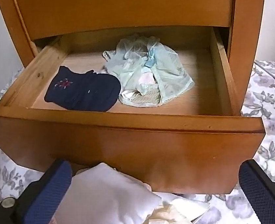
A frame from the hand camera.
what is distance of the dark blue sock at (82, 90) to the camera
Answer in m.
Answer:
0.345
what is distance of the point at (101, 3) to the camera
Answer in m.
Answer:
0.283
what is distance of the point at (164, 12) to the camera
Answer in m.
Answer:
0.277
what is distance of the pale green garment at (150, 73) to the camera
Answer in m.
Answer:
0.349
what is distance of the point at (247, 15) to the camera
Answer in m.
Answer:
0.239
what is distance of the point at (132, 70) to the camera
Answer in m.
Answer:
0.347
